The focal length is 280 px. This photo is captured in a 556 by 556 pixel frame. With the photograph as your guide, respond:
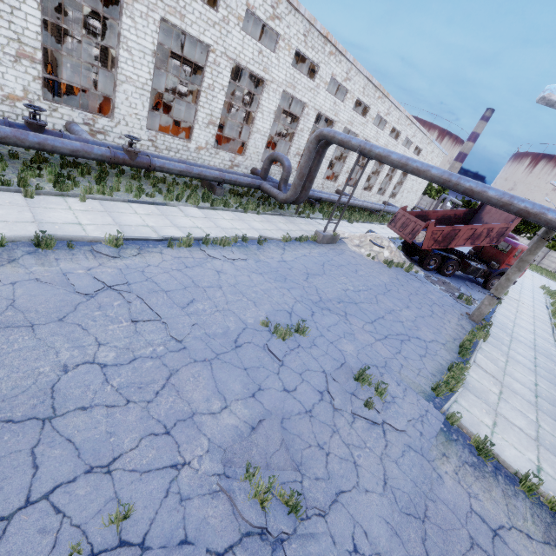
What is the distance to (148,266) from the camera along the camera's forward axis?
7.64 metres

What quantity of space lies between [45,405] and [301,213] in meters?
17.2

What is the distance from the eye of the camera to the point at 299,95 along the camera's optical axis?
21219 millimetres

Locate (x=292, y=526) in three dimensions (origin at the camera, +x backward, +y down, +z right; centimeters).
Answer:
(-368, 329, 19)

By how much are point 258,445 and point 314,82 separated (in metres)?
24.9

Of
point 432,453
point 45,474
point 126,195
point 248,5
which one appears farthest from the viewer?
point 248,5

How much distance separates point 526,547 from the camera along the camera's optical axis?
4664 millimetres

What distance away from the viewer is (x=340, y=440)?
5.12m

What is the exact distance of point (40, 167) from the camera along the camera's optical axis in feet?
33.8

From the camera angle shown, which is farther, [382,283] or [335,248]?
[335,248]

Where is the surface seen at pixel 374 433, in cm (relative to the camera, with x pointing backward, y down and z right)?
(-555, 311, 193)

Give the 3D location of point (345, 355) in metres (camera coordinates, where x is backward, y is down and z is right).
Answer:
(-7.40, 2.07, 1.79)

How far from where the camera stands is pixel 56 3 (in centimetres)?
2202

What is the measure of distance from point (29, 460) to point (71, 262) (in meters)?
4.59

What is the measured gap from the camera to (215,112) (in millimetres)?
17703

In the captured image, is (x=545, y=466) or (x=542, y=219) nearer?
(x=545, y=466)

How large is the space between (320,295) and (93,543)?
8.04 metres

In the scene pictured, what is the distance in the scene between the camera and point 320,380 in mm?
6285

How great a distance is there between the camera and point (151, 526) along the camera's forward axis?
127 inches

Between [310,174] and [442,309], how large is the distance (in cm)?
1012

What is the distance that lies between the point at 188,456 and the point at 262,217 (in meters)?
13.0

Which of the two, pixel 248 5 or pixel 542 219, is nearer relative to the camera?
pixel 542 219

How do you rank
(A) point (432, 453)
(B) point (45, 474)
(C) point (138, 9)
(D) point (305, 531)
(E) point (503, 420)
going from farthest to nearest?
(C) point (138, 9) → (E) point (503, 420) → (A) point (432, 453) → (D) point (305, 531) → (B) point (45, 474)
